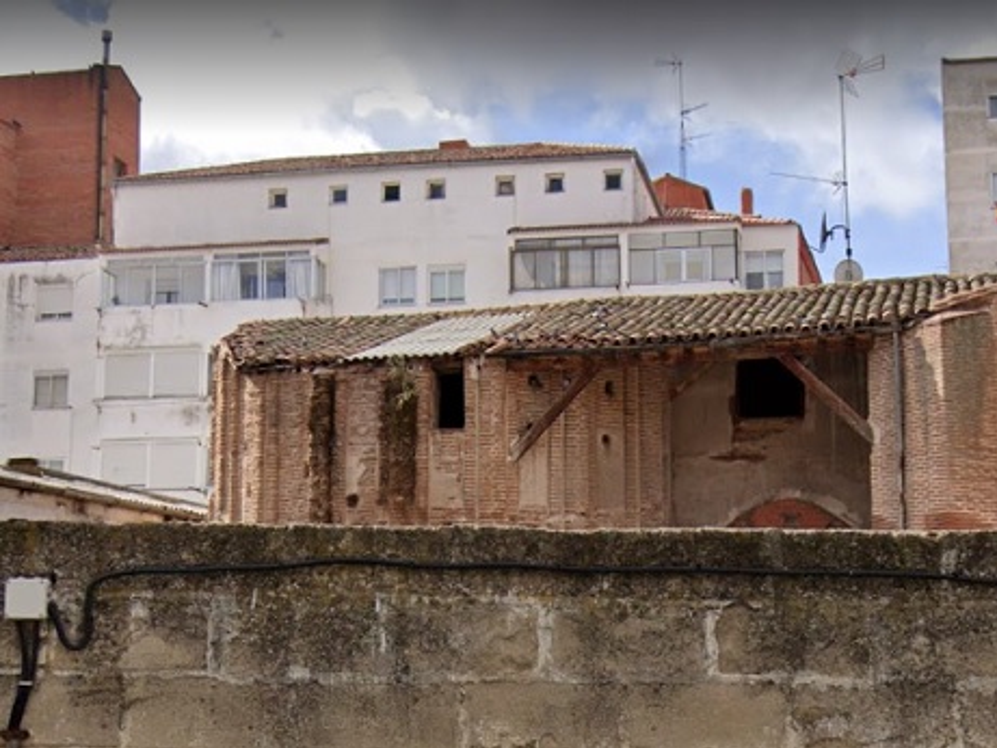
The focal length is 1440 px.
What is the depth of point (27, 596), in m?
4.824
